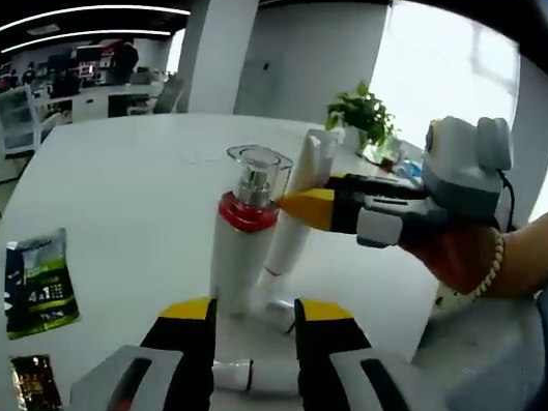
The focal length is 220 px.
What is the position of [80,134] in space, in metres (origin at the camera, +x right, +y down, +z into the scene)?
(-0.666, -0.247, 0.508)

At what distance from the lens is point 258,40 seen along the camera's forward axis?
2.936m

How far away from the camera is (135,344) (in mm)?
141

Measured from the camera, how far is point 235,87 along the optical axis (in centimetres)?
273.2

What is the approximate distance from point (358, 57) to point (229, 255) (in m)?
2.893

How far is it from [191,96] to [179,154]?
7.978 ft

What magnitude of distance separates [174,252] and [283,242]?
0.144 m

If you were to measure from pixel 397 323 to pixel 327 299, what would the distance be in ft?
0.363

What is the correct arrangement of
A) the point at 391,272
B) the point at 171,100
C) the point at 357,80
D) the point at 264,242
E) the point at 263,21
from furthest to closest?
the point at 263,21 > the point at 357,80 > the point at 171,100 > the point at 391,272 > the point at 264,242

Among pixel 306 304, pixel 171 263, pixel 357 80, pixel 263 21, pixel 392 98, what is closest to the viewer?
pixel 306 304

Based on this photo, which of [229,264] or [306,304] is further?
[229,264]

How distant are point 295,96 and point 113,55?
3355mm

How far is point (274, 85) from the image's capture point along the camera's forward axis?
9.853 ft

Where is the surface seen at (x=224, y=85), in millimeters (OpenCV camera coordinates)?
(-654, -1632, 2610)

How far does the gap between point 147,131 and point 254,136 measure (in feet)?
1.353

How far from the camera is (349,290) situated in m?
0.273

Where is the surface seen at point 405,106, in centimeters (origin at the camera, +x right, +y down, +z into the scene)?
(148.9, -108.7, 194.7)

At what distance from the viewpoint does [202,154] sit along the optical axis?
21.73 inches

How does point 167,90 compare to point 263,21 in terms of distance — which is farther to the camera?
point 263,21

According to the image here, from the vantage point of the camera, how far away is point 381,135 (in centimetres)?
104.2

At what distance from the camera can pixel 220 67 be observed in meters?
2.427

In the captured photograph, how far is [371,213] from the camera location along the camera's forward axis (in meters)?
0.140

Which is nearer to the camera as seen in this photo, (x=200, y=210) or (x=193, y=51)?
(x=200, y=210)
